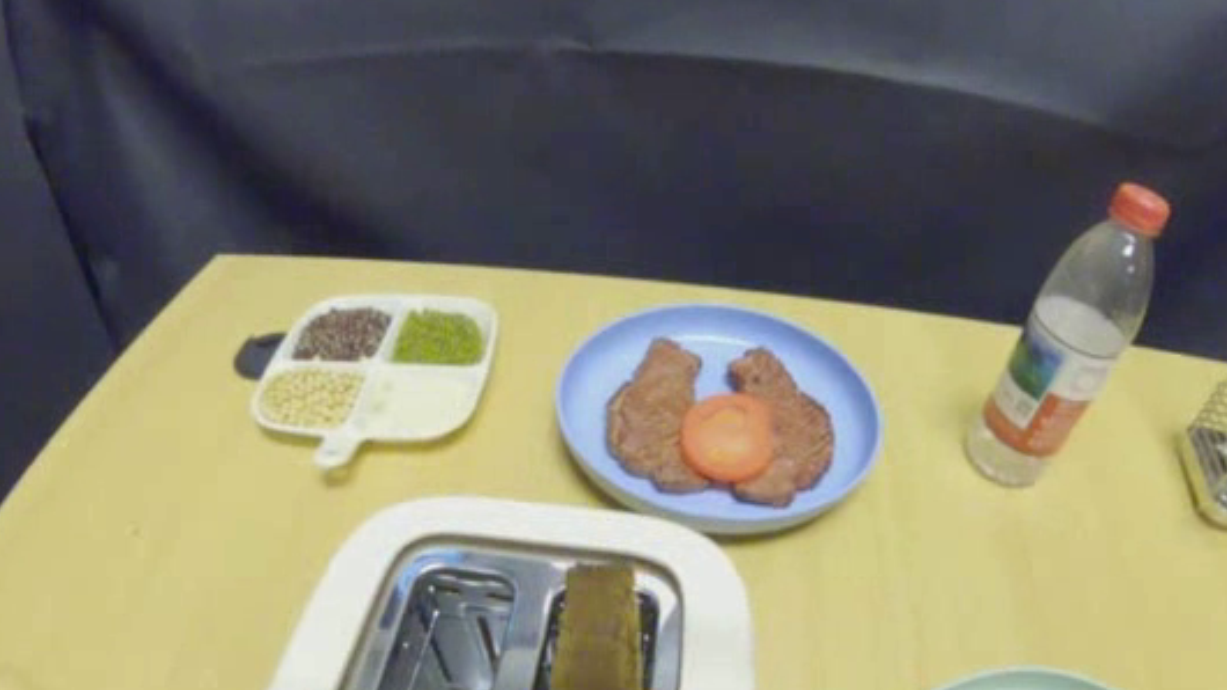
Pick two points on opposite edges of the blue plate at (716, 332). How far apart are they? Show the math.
True span ≈ 20.6 cm
Opposite edges: (565, 365), (869, 469)
Span in the image = √((869 - 565)² + (469 - 365)²) = 321 px
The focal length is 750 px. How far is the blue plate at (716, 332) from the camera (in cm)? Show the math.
Depth = focal length × true span / span in the image = 750 × 20.6 / 321 = 48.1 cm
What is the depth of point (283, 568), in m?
0.377
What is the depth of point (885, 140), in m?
0.601
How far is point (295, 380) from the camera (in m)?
0.462
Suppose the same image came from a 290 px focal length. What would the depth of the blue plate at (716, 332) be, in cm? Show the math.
Depth = focal length × true span / span in the image = 290 × 20.6 / 321 = 18.6 cm
